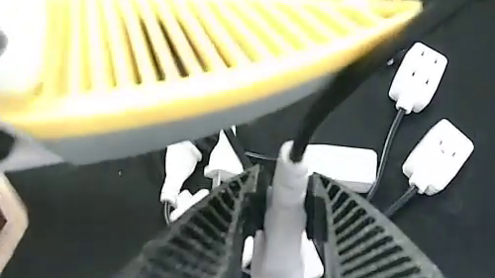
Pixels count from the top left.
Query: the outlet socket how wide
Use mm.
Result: approximately 32 mm
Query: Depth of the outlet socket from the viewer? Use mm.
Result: approximately 334 mm
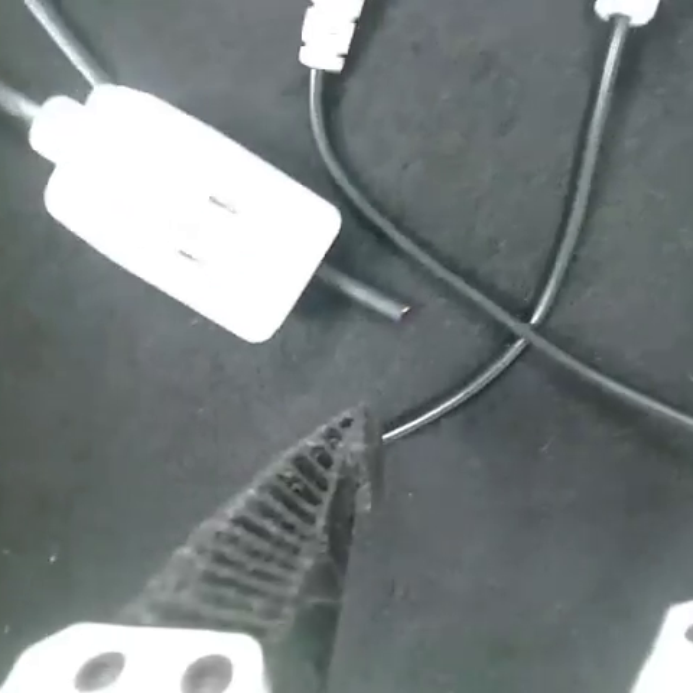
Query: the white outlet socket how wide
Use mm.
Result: approximately 33 mm
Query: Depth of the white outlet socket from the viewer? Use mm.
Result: approximately 130 mm
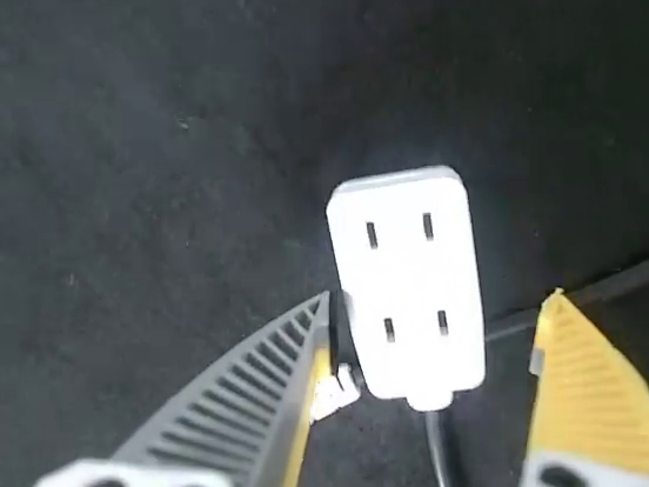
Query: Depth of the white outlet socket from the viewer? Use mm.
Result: approximately 116 mm
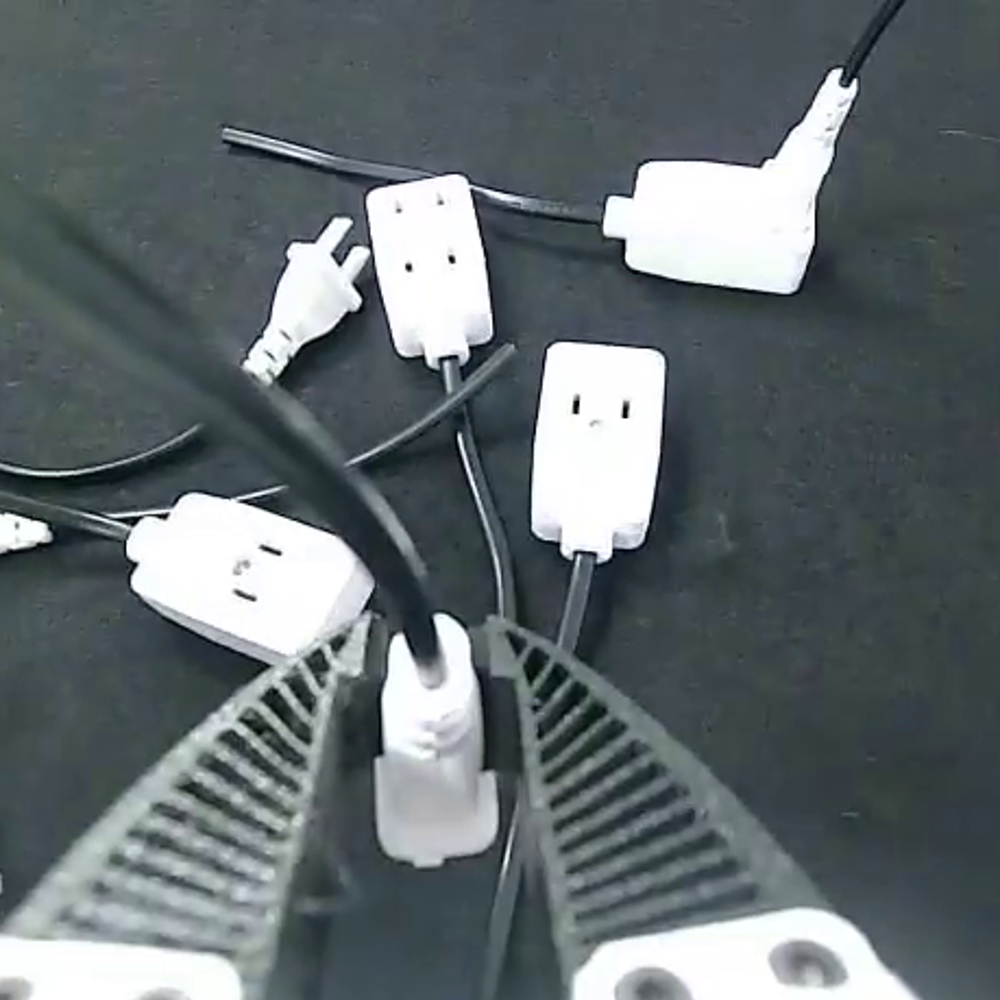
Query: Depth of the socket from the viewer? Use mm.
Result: approximately 234 mm
